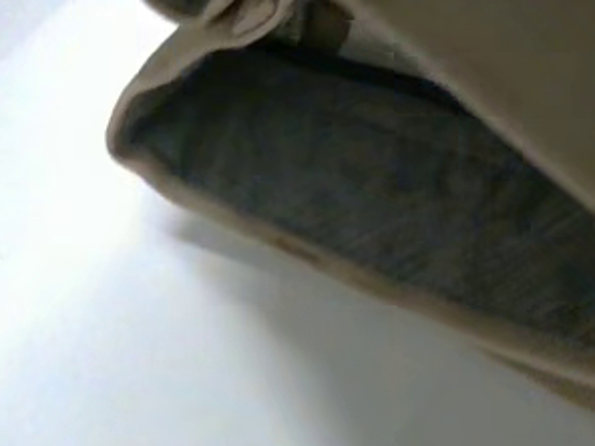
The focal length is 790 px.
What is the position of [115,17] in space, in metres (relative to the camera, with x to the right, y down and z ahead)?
(-0.083, -0.096, 0.370)

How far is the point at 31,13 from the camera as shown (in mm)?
481

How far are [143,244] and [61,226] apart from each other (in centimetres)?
4.7

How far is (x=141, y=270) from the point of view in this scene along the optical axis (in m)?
0.216

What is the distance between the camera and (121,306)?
0.210 metres

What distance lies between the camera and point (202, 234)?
0.215 meters

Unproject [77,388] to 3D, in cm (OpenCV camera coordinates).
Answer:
(-5.1, 3.9, 19.7)

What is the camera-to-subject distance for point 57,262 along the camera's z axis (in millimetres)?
244

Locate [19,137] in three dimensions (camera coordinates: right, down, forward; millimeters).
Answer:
(-112, -35, 333)

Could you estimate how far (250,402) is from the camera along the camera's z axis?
0.169 meters

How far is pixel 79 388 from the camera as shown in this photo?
197mm

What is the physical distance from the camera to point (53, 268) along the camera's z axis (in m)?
0.243

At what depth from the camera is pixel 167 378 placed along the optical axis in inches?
7.22
